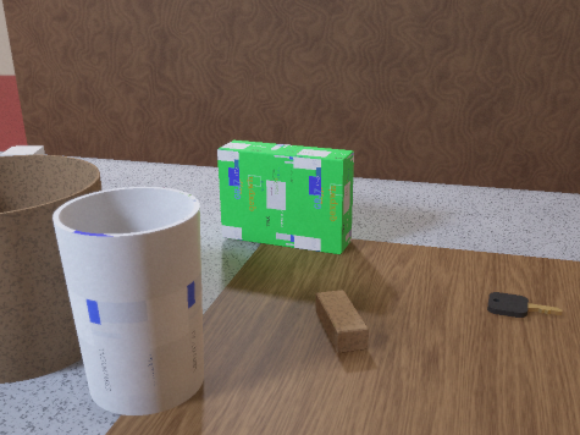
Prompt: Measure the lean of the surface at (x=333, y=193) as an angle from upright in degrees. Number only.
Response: 0

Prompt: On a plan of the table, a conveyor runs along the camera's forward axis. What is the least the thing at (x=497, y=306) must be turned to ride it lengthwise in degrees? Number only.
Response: 70

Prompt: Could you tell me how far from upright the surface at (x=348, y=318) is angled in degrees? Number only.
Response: 90

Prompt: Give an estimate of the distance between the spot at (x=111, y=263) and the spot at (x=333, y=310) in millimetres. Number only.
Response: 152

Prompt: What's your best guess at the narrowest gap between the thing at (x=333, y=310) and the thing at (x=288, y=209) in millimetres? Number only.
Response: 86

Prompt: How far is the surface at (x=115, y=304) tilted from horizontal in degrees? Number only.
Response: 88

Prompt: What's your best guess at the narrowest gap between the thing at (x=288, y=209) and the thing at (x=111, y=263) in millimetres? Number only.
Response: 160

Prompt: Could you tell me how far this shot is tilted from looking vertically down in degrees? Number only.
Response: 69

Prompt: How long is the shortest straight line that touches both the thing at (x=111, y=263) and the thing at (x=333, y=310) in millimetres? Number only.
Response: 77

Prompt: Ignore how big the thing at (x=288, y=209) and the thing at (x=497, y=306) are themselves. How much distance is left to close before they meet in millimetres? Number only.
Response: 119

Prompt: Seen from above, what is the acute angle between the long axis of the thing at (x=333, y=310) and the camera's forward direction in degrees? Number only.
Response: 12

